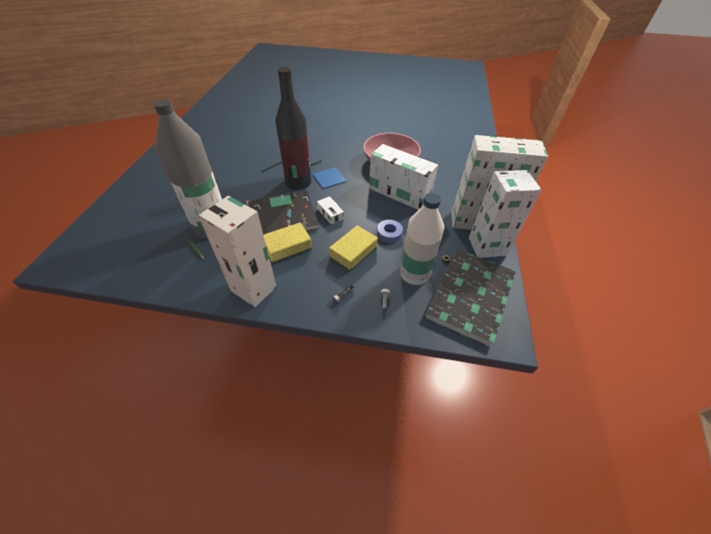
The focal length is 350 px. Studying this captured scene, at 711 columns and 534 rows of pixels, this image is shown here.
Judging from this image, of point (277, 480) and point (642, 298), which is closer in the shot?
point (277, 480)

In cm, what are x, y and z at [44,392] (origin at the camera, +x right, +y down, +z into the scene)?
(-107.9, 43.7, 120.2)

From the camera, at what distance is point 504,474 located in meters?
1.069

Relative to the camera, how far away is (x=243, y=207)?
0.598 meters

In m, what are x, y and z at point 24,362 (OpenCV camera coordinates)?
(-1.216, 0.351, 1.271)

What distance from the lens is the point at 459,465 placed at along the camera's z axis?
108.4cm

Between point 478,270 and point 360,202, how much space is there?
365 mm

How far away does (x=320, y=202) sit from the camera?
0.905 meters

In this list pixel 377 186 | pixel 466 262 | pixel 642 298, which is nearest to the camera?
pixel 466 262

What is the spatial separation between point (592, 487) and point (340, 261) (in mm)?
1051

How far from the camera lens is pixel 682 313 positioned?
146.7 cm

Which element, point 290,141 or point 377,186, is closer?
point 290,141

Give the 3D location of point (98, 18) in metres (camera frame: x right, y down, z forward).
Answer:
(-1.510, -1.458, 2.031)

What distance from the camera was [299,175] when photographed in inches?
37.26

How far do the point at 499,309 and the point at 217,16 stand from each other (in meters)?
2.588

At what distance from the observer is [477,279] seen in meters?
0.757

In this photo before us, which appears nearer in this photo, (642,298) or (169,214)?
(169,214)

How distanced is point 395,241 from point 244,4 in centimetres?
231.4

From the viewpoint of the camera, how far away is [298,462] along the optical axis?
108.0 cm

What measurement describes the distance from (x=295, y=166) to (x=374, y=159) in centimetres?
21.1

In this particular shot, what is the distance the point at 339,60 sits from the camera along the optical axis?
1.602 meters

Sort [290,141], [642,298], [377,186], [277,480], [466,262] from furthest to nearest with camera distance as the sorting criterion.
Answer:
[642,298], [277,480], [377,186], [290,141], [466,262]

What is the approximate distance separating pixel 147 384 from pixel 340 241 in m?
0.951
